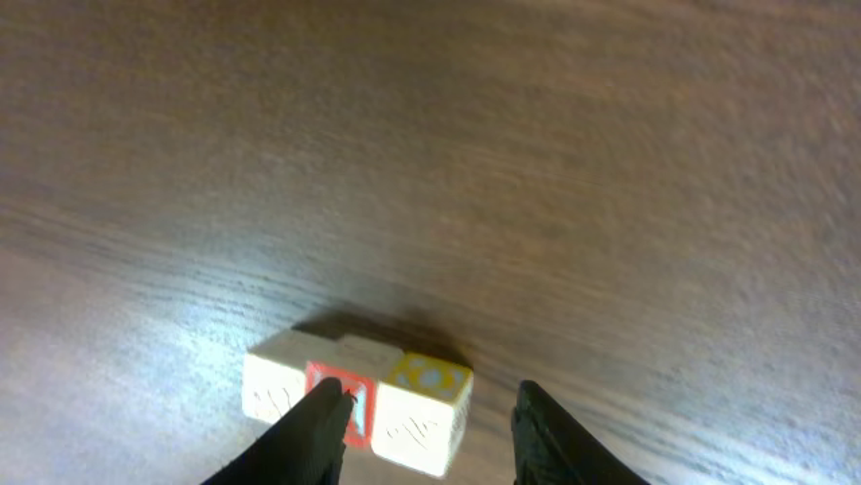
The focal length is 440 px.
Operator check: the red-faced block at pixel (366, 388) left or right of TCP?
left
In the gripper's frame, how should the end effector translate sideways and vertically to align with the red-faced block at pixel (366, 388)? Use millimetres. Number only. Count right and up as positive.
-23, -46
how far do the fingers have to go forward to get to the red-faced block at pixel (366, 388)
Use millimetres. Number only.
53
